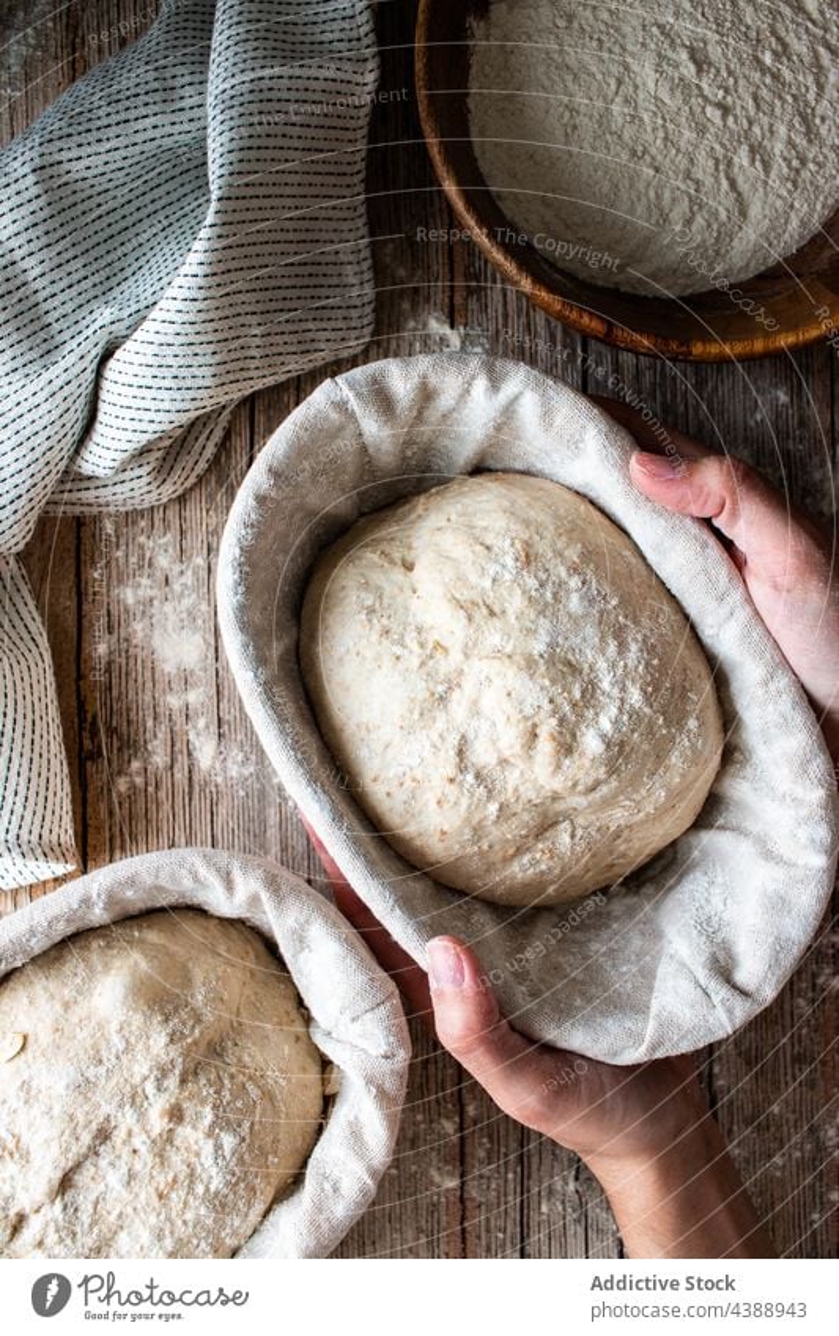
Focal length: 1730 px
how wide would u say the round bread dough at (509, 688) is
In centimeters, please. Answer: about 15.6cm
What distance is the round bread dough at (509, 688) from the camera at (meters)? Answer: about 0.711m
